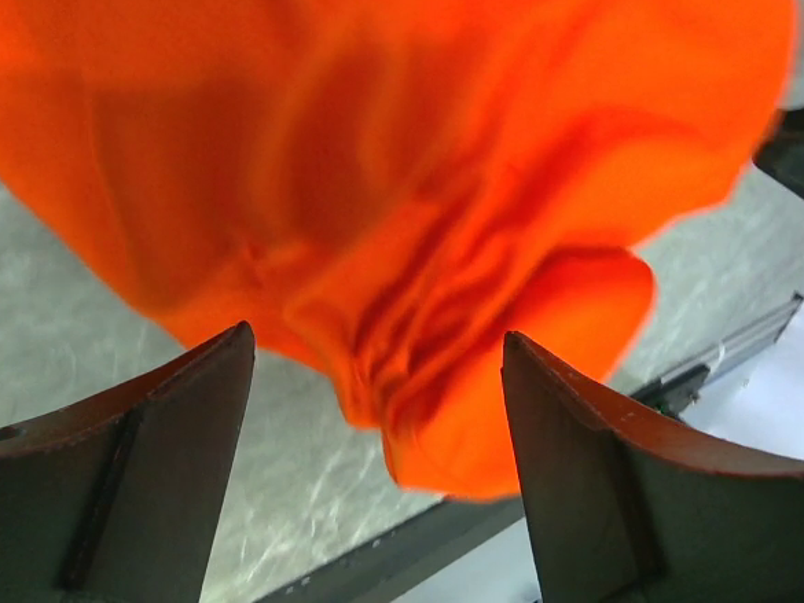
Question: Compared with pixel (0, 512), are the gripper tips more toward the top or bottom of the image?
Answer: top

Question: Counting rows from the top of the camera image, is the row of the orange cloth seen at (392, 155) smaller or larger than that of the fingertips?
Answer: smaller

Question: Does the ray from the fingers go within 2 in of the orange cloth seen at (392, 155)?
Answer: yes

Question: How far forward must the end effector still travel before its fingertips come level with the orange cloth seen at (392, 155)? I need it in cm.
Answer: approx. 4.3 cm

